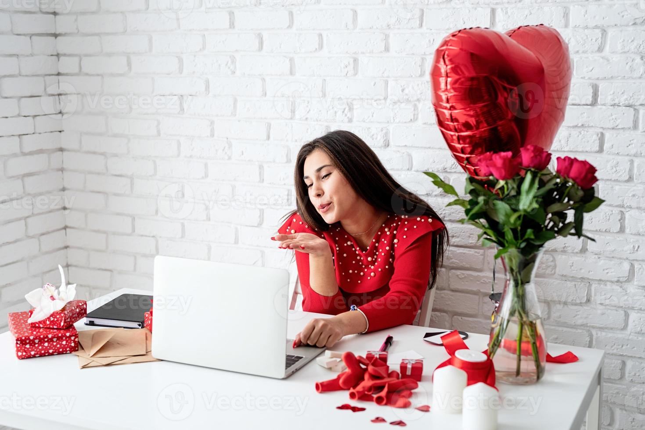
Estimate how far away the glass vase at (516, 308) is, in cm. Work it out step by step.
Edges: (517, 253), (516, 384)
Real size ≈ 26.0 cm
Apparent size = √((517 - 516)² + (384 - 253)²) = 131 px
Focal length ≈ 650 px
Distance from the camera = focal length · real size / apparent size = 650 · 26.0 / 131 = 129.0 cm
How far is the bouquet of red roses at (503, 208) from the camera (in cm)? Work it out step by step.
Edges: (446, 206), (596, 171)
Real size ≈ 28.4 cm
Apparent size = √((596 - 446)² + (206 - 171)²) = 154 px
Distance from the camera = focal length · real size / apparent size = 650 · 28.4 / 154 = 119.9 cm
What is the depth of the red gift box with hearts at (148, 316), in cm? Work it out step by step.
Edges: (151, 298), (150, 332)
Real size ≈ 8.2 cm
Apparent size = √((151 - 150)² + (332 - 298)²) = 34 px
Distance from the camera = focal length · real size / apparent size = 650 · 8.2 / 34 = 156.8 cm
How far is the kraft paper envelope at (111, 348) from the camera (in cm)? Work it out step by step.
Edges: (73, 353), (151, 346)
Real size ≈ 17.6 cm
Apparent size = √((151 - 73)² + (353 - 346)²) = 78 px
Distance from the camera = focal length · real size / apparent size = 650 · 17.6 / 78 = 146.7 cm
